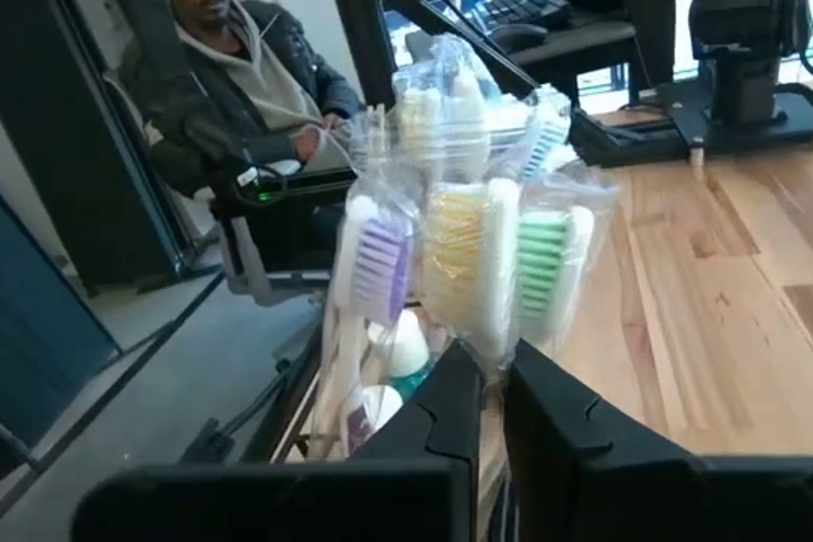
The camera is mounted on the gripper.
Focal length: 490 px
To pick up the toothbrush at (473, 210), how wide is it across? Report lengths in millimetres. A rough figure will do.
18 mm
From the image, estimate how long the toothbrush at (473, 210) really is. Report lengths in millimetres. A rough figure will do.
30 mm
